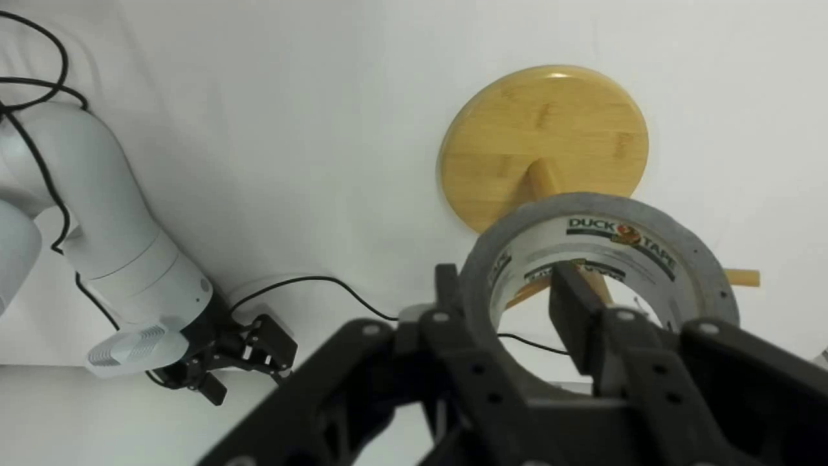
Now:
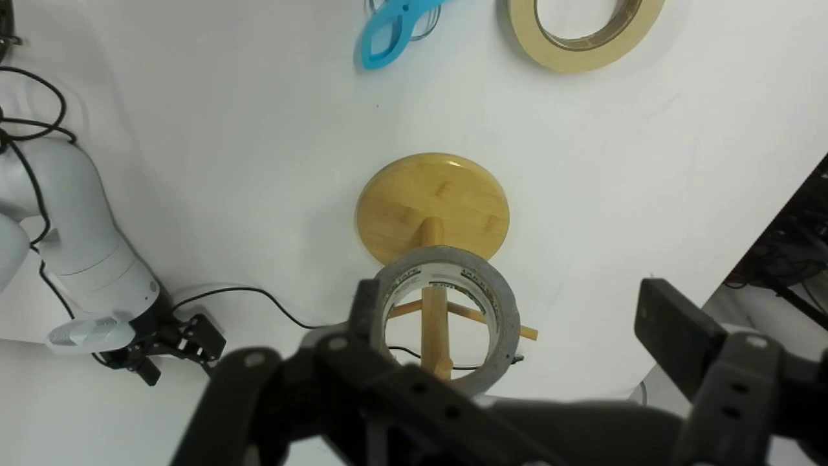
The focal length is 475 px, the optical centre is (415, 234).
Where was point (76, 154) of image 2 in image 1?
[91, 123]
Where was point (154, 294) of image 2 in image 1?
[207, 294]
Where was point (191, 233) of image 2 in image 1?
[241, 215]
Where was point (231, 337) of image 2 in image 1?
[303, 339]
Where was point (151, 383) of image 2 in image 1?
[217, 402]
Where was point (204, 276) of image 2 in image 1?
[262, 267]
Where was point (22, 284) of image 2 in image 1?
[55, 297]
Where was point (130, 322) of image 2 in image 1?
[182, 331]
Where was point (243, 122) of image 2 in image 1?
[292, 49]
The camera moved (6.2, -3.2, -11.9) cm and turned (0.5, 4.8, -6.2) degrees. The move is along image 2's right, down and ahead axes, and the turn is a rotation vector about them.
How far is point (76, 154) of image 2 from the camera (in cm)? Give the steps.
Same point in image 1: (91, 123)
Lens distortion: small
Without the rotation = (91, 123) rotated by (-0.5, -4.8, 6.2) degrees = (45, 82)
Shift in y = 82 - 154 = -72 px
Pixels from centre = 82 - 234 = -152 px
Depth = (focal length × move down - pixels from centre × move ahead) / shift = (475 × (-3.2) - (-152) × (-11.9)) / (-72) = (-1520 - 1808.8) / (-72) = -3328.8 / (-72) = 46.2 cm
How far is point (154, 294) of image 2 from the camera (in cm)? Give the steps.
Same point in image 1: (207, 294)
Lens distortion: small
Without the rotation = (207, 294) rotated by (-0.5, -4.8, 6.2) degrees = (152, 275)
Shift in y = 275 - 294 = -19 px
Pixels from centre = 275 - 234 = 41 px
Depth = (focal length × move down - pixels from centre × move ahead) / shift = (475 × (-3.2) - 41 × (-11.9)) / (-19) = (-1520 - (-487.9)) / (-19) = -1032.1 / (-19) = 54.3 cm
